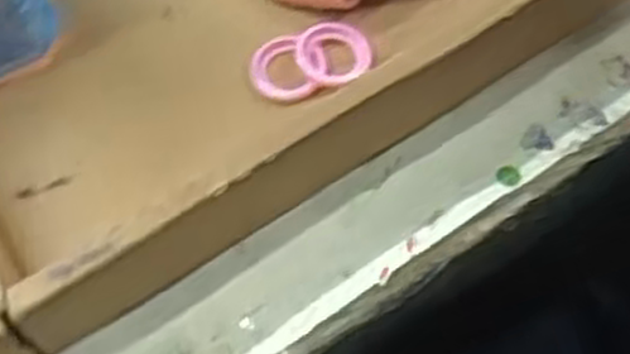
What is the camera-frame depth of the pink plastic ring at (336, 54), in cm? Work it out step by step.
Edges: (297, 58), (374, 58)
Real size parallel to the image plane ≈ 3.9 cm
Size in pixels = 374 - 297 = 77 px
Focal length ≈ 1000 px
Distance = focal length × real size / size in pixels = 1000 × 3.9 / 77 = 50.6 cm
